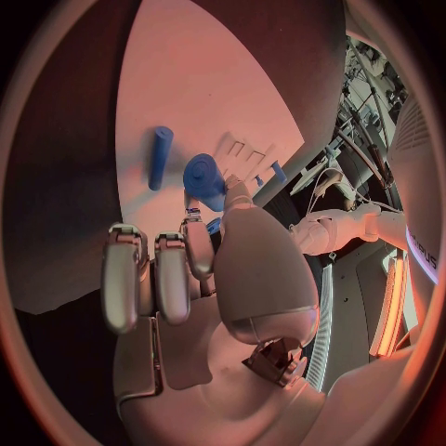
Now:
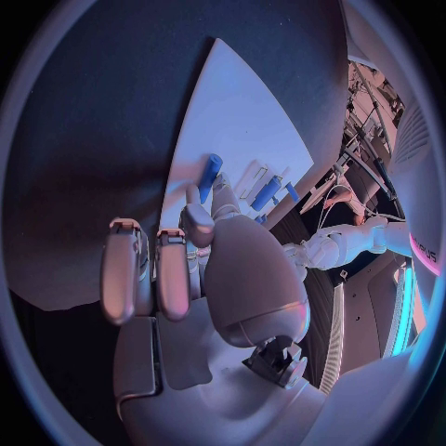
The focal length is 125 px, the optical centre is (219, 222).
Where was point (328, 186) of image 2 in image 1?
[319, 168]
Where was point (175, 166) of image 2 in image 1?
[120, 148]
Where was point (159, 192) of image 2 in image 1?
[111, 180]
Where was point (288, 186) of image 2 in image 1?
[274, 165]
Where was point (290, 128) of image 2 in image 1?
[273, 95]
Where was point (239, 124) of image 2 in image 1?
[197, 84]
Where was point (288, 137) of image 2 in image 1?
[271, 107]
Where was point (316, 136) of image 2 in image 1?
[307, 111]
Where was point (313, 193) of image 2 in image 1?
[304, 175]
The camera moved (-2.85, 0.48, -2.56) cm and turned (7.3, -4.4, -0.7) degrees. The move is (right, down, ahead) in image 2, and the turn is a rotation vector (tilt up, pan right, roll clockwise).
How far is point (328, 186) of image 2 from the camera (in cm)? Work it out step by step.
In image 1: (319, 168)
Lens distortion: too large to triangulate
Depth ≈ 120.0 cm
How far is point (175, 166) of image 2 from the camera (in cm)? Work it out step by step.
In image 1: (120, 148)
Lens distortion: too large to triangulate
Depth ≈ 10.9 cm
